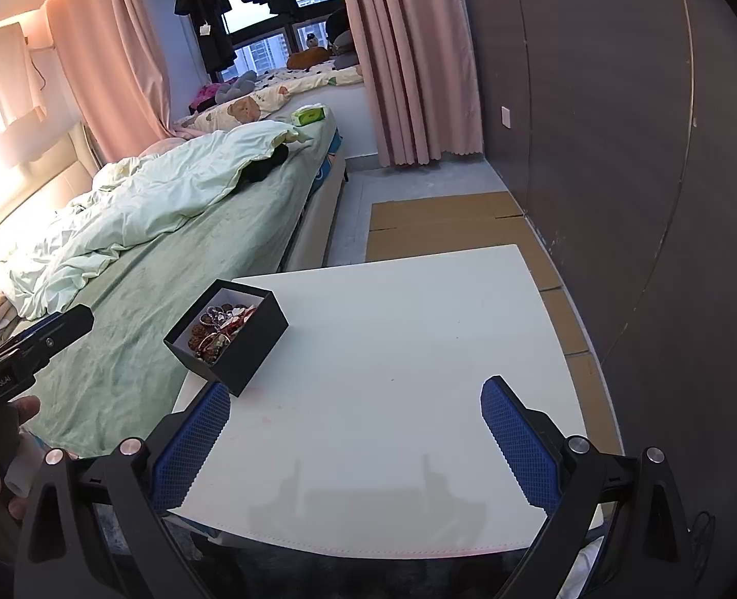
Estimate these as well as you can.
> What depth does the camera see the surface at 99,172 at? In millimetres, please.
1165 mm
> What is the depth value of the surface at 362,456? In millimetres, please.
259 mm
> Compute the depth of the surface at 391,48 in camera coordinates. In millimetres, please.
1194 mm
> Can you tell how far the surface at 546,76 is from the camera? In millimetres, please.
684 mm
